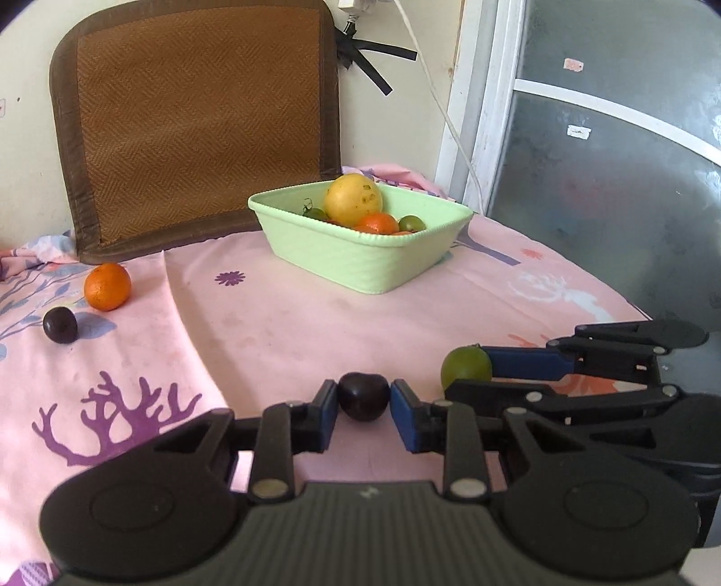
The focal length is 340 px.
Estimate the camera's range to point (323, 467).
A. 139 centimetres
B. 14 centimetres
C. 30 centimetres
D. 64 centimetres
-> B
I'm wondering how far point (277, 30) is from point (247, 237).
A. 29 centimetres
B. 14 centimetres
-> A
Point (277, 30) — depth?
A. 31 centimetres
B. 18 centimetres
C. 11 centimetres
-> A
Let me know the depth of point (247, 237).
A. 129 centimetres
B. 34 centimetres
C. 67 centimetres
-> B
